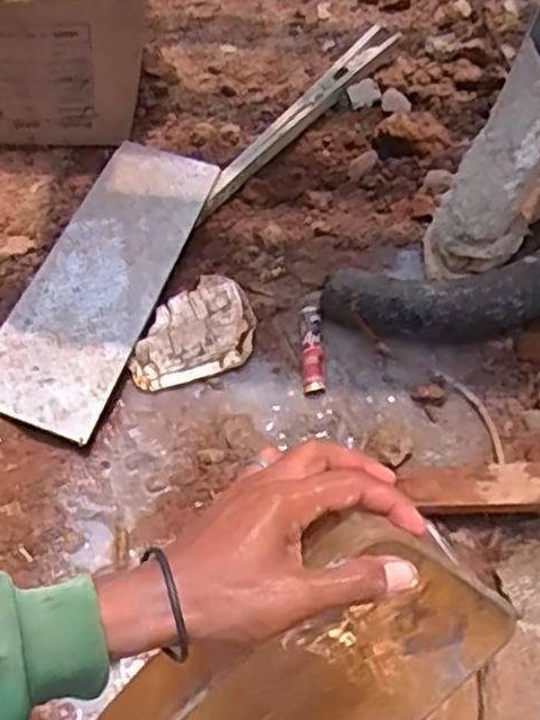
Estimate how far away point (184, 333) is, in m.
0.862
